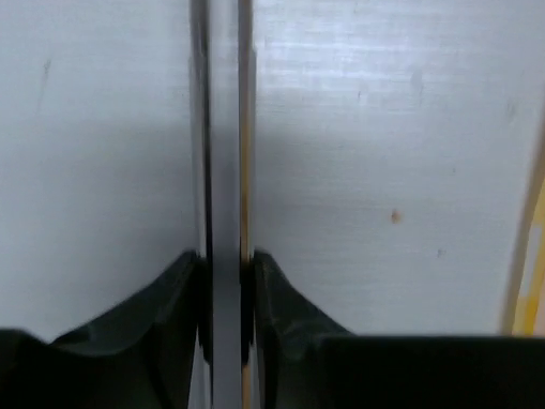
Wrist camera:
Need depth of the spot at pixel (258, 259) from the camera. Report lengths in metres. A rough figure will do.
About 0.14 m.
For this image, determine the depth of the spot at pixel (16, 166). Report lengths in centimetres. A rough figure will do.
About 14 cm.
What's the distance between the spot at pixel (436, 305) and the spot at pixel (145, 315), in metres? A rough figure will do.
About 0.11 m.
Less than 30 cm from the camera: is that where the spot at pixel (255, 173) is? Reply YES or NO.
YES.
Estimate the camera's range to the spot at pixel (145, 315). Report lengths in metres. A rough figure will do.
About 0.09 m.
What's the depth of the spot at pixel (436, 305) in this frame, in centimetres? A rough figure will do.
About 16 cm.
